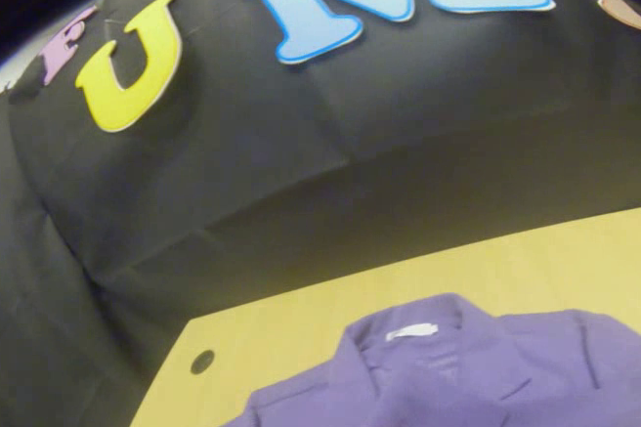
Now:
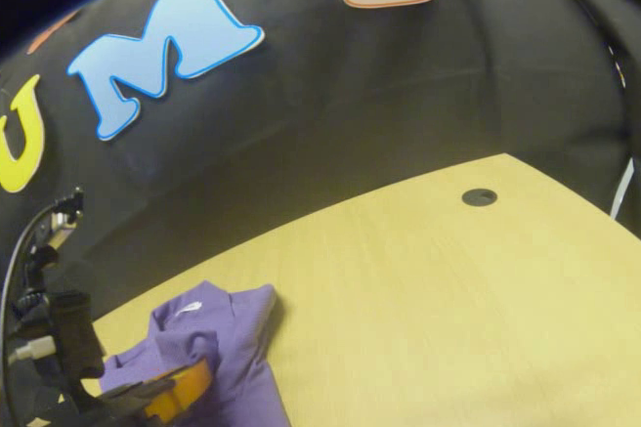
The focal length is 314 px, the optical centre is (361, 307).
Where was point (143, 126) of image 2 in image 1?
[363, 53]
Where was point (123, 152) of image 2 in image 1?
[320, 84]
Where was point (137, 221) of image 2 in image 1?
[318, 187]
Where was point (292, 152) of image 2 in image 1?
[564, 143]
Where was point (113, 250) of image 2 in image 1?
[263, 225]
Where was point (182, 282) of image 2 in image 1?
[373, 286]
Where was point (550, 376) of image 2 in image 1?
out of view
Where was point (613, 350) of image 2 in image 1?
out of view
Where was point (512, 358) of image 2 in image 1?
out of view
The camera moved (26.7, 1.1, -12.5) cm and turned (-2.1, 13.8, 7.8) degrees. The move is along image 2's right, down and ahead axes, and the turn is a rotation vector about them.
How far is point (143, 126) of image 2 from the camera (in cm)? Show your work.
Same point in image 1: (363, 53)
Lens distortion: too large to triangulate
Depth ≈ 34.1 cm
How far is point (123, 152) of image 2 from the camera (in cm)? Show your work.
Same point in image 1: (320, 84)
Lens distortion: too large to triangulate
Depth ≈ 36.5 cm
